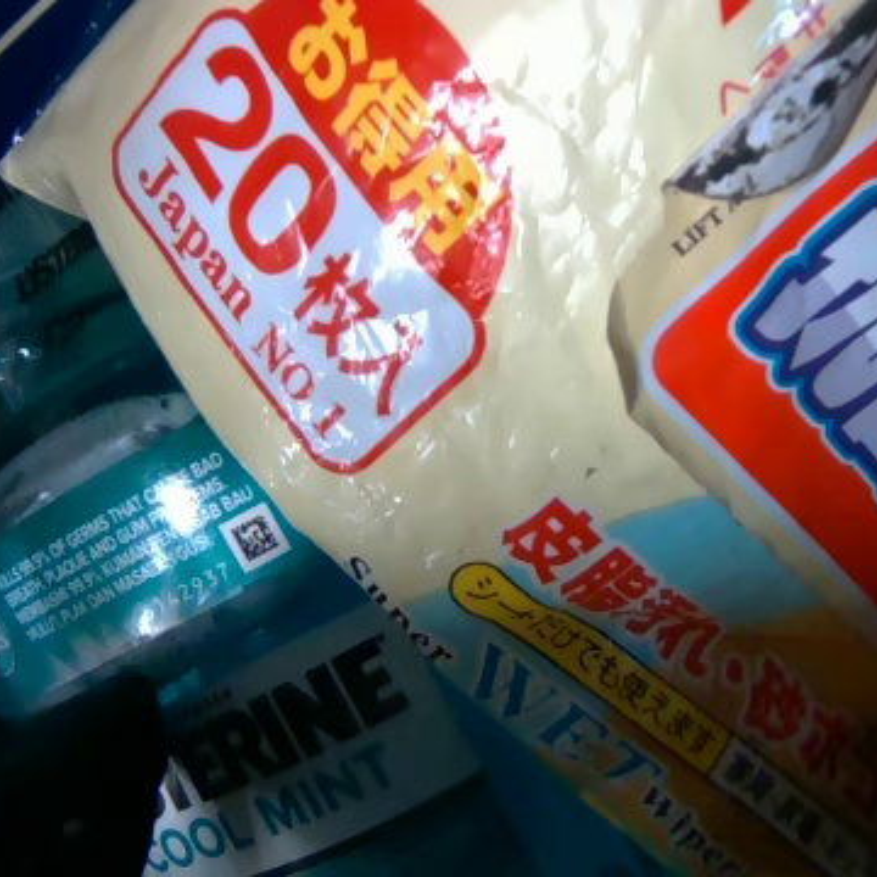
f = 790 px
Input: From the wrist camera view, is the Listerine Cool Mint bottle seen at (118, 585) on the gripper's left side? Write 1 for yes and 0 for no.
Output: 1
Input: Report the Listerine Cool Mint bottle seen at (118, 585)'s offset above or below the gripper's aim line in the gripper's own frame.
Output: up: 2.2 cm
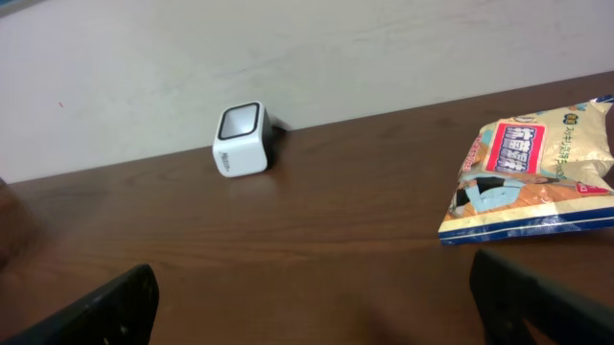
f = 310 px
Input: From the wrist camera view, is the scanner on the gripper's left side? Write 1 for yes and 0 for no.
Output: 1
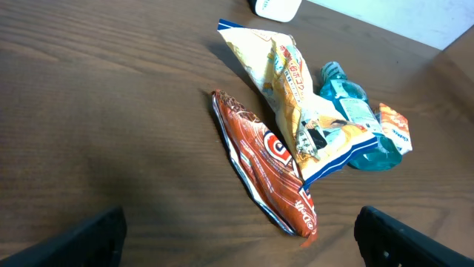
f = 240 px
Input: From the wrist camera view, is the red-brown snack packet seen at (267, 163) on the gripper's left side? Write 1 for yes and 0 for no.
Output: 0
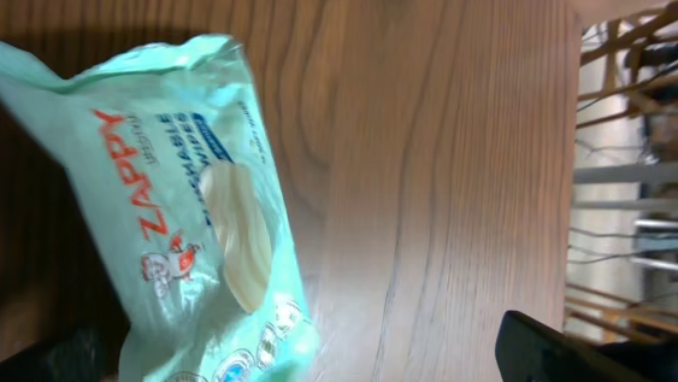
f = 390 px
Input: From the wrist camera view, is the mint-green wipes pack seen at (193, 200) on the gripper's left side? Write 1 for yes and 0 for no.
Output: 1
